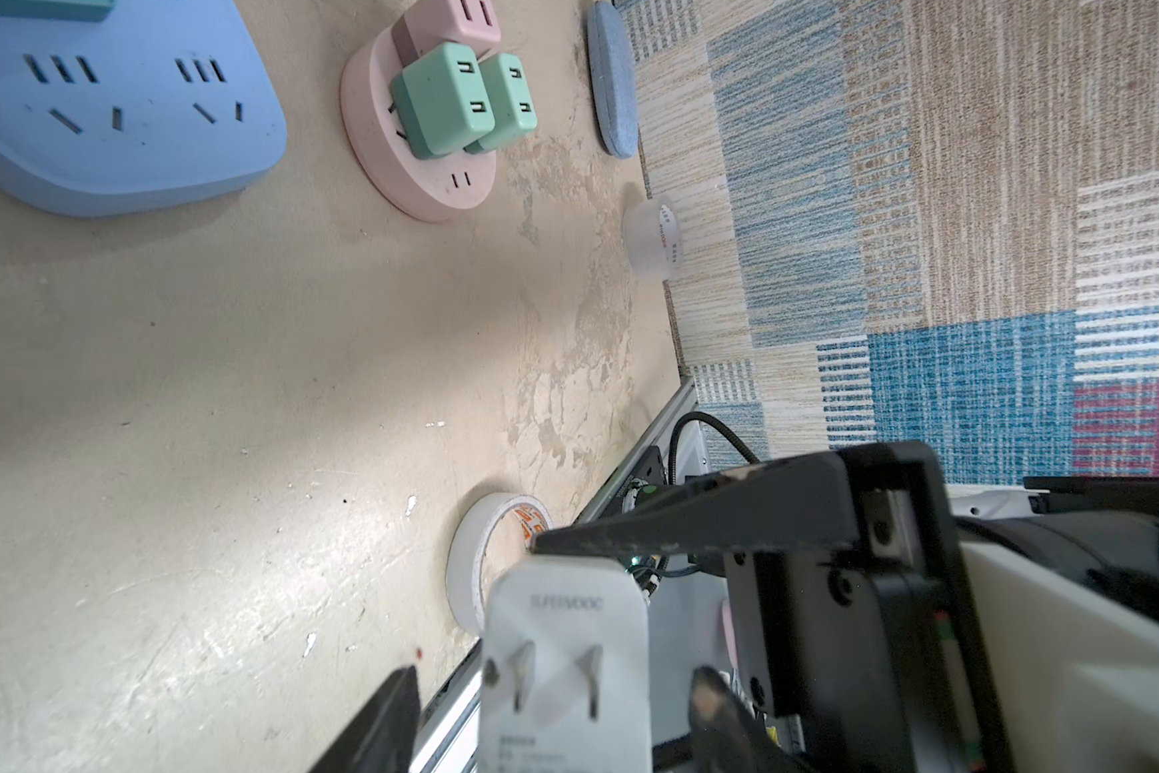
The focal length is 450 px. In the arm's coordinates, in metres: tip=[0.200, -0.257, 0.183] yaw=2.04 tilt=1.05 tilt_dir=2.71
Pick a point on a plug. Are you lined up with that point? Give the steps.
Plug: pixel (418, 33)
Spot straight below the gripper: (552, 641)
Gap right in the picture: about 0.060 m (as if seen from straight overhead; perspective puts the point's pixel left of the landing spot)
Gap up in the picture: about 0.242 m
Picture right, in the arm's axes = (cos(yaw), sin(yaw)) = (cos(2.04), sin(2.04)) = (-0.452, 0.892)
Picture up, in the arm's axes = (-sin(yaw), cos(yaw)) = (-0.892, -0.452)
Move = gap right * picture right + gap up * picture up = 0.060 * (-0.452, 0.892) + 0.242 * (-0.892, -0.452) = (-0.243, -0.056) m
Target = tip + move = (0.200, -0.257) + (-0.243, -0.056) = (-0.043, -0.313) m
Distance to move = sqrt((-0.243)^2 + (-0.056)^2) = 0.249 m
Lined up (within 0.02 m)? 0.249 >= 0.02, so no
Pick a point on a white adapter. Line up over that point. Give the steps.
White adapter: pixel (565, 731)
Spot straight below the gripper: (552, 641)
Gap right in the picture: about -0.009 m (as if seen from straight overhead; perspective puts the point's pixel right of the landing spot)
Gap up in the picture: about -0.009 m
Picture right, in the arm's axes = (cos(yaw), sin(yaw)) = (cos(2.04), sin(2.04)) = (-0.452, 0.892)
Picture up, in the arm's axes = (-sin(yaw), cos(yaw)) = (-0.892, -0.452)
Move = gap right * picture right + gap up * picture up = -0.009 * (-0.452, 0.892) + (-0.009) * (-0.892, -0.452) = (0.012, -0.004) m
Target = tip + move = (0.200, -0.257) + (0.012, -0.004) = (0.212, -0.261) m
Distance to move = sqrt(0.012^2 + (-0.004)^2) = 0.013 m
Lined up before moving (within 0.02 m)? 0.013 < 0.02, so yes
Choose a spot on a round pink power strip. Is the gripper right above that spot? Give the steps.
Round pink power strip: pixel (432, 189)
Spot straight below the gripper: (552, 641)
Gap right in the picture: about 0.086 m (as if seen from straight overhead; perspective puts the point's pixel left of the landing spot)
Gap up in the picture: about 0.177 m
Picture right, in the arm's axes = (cos(yaw), sin(yaw)) = (cos(2.04), sin(2.04)) = (-0.452, 0.892)
Picture up, in the arm's axes = (-sin(yaw), cos(yaw)) = (-0.892, -0.452)
Move = gap right * picture right + gap up * picture up = 0.086 * (-0.452, 0.892) + 0.177 * (-0.892, -0.452) = (-0.197, -0.003) m
Target = tip + move = (0.200, -0.257) + (-0.197, -0.003) = (0.003, -0.260) m
Distance to move = sqrt((-0.197)^2 + (-0.003)^2) = 0.197 m
Lined up (within 0.02 m)? 0.197 >= 0.02, so no
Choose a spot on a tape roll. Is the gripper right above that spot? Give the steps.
Tape roll: pixel (472, 536)
Spot straight below the gripper: (552, 641)
Gap right in the picture: about 0.133 m (as if seen from straight overhead; perspective puts the point's pixel left of the landing spot)
Gap up in the picture: about -0.021 m (as if seen from straight overhead; perspective puts the point's pixel above the landing spot)
Picture right, in the arm's axes = (cos(yaw), sin(yaw)) = (cos(2.04), sin(2.04)) = (-0.452, 0.892)
Picture up, in the arm's axes = (-sin(yaw), cos(yaw)) = (-0.892, -0.452)
Move = gap right * picture right + gap up * picture up = 0.133 * (-0.452, 0.892) + (-0.021) * (-0.892, -0.452) = (-0.041, 0.128) m
Target = tip + move = (0.200, -0.257) + (-0.041, 0.128) = (0.159, -0.129) m
Distance to move = sqrt((-0.041)^2 + 0.128^2) = 0.134 m
Lined up (within 0.02 m)? 0.134 >= 0.02, so no
